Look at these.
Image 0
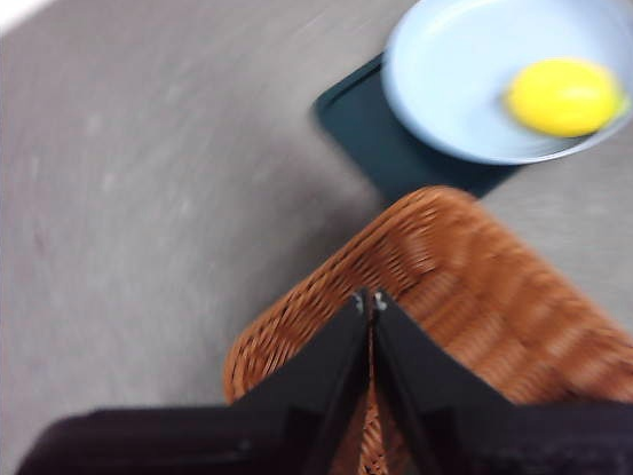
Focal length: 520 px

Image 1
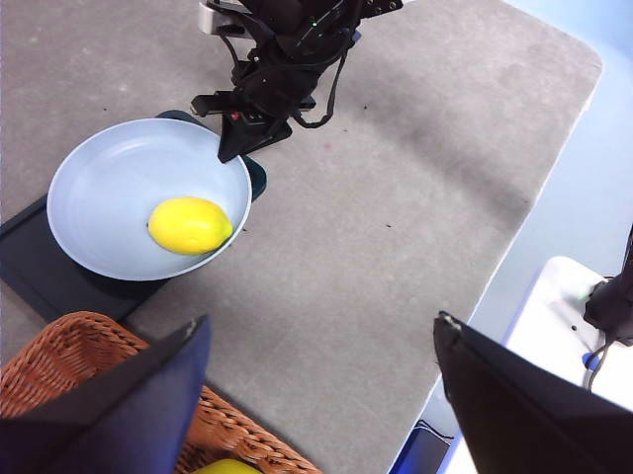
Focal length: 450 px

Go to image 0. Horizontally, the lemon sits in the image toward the right.
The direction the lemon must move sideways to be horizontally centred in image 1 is right.
